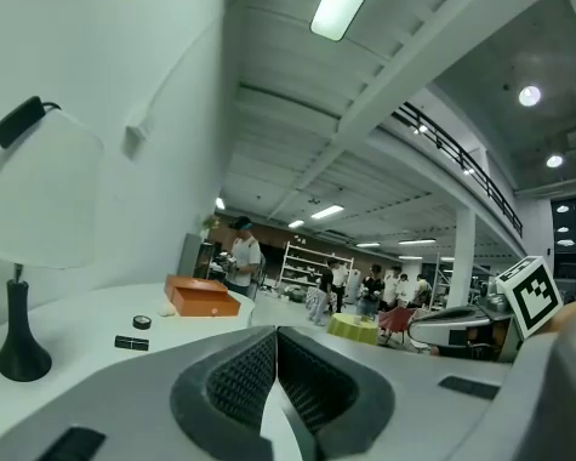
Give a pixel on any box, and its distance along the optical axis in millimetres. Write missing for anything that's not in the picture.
(204, 295), 696mm

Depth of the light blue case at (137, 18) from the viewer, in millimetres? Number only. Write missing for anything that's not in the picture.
missing

